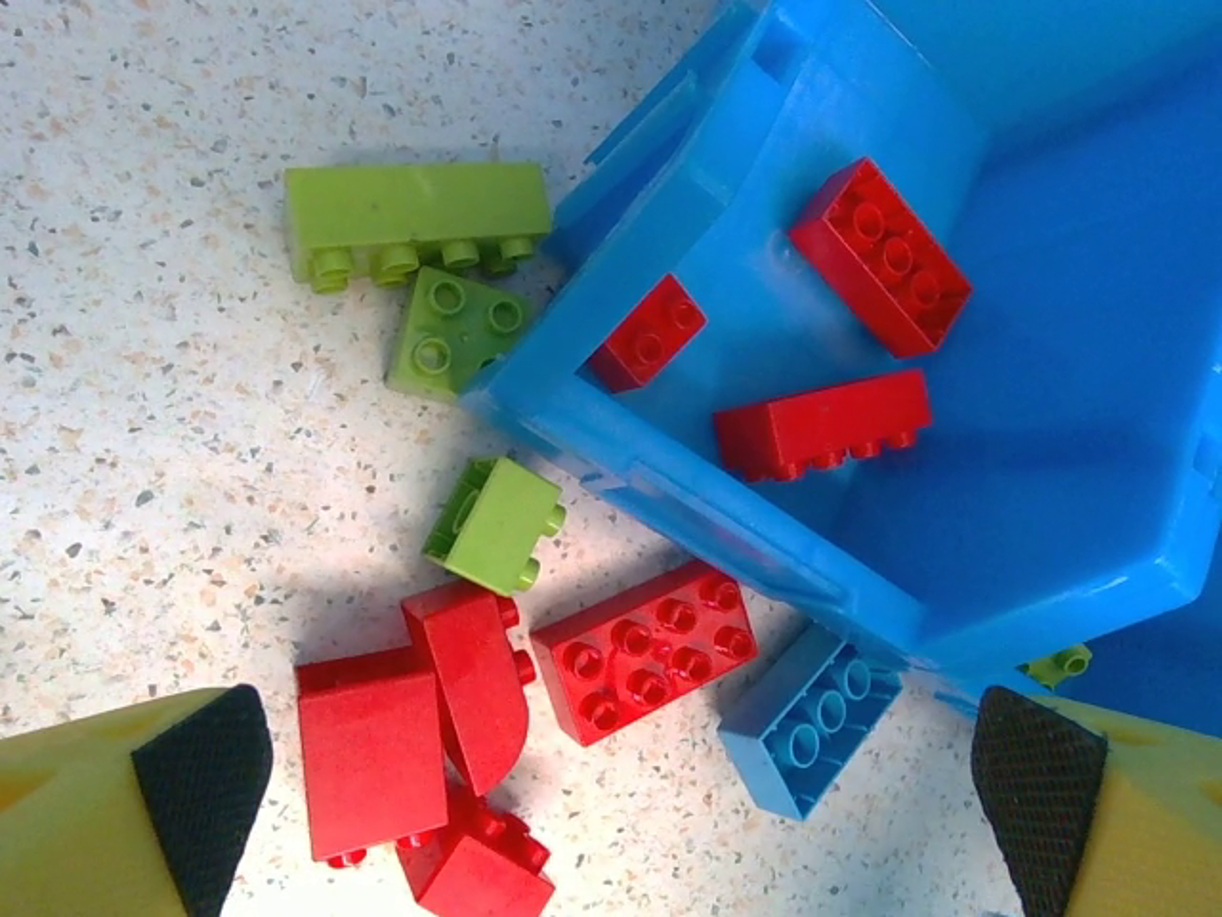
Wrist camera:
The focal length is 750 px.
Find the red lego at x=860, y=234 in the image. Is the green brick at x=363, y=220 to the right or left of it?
left
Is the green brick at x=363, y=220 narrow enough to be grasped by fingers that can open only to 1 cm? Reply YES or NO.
NO
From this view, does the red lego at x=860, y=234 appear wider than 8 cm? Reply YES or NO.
NO
